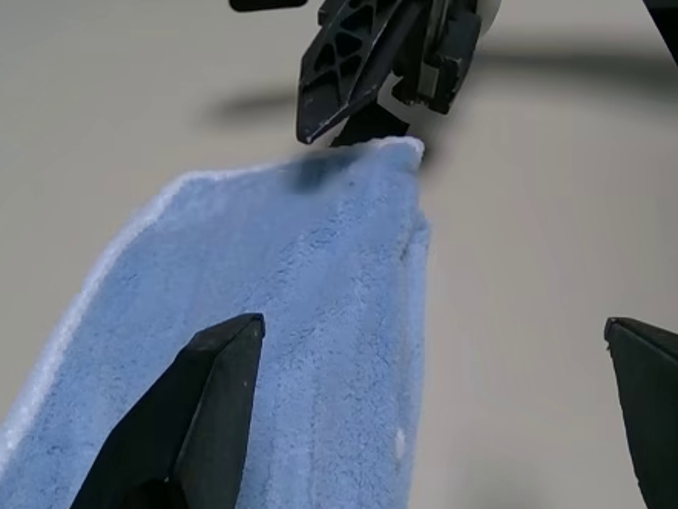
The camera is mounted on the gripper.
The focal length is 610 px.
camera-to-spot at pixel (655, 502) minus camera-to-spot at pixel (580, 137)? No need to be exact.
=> Approximately -19 cm
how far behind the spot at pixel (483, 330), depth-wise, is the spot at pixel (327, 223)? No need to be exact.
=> Approximately 4 cm
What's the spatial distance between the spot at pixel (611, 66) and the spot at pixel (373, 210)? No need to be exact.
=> Approximately 18 cm
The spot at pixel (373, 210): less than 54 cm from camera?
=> Yes
